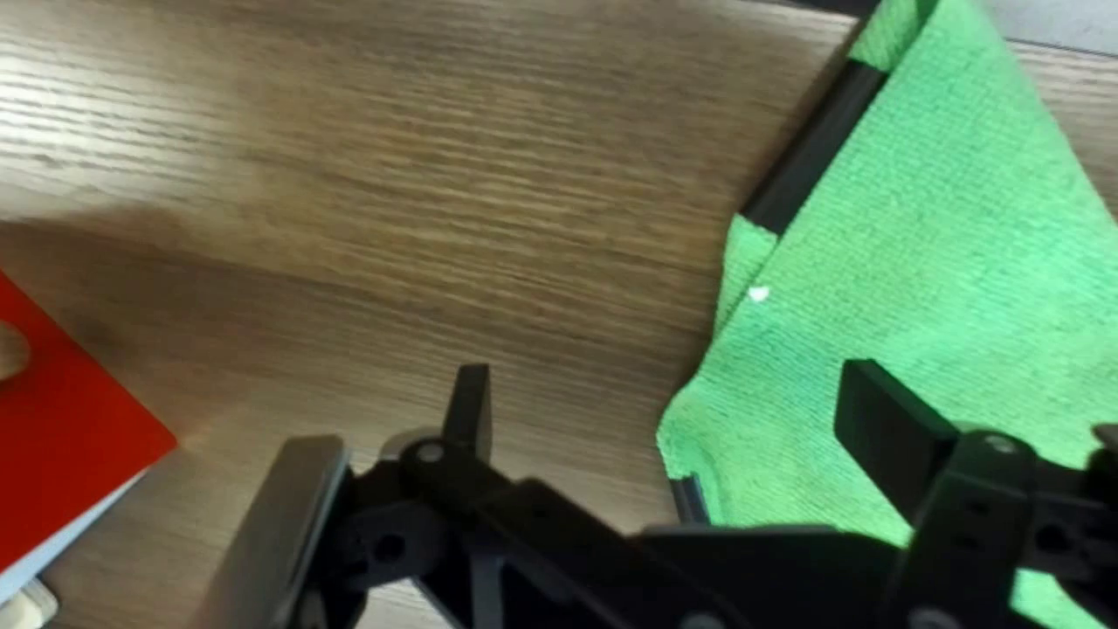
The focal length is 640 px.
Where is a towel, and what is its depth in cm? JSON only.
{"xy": [937, 272], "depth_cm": 19.0}
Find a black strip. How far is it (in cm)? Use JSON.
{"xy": [793, 176], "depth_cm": 18.7}
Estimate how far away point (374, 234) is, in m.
0.22
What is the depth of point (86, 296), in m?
0.24
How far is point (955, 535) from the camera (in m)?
0.09
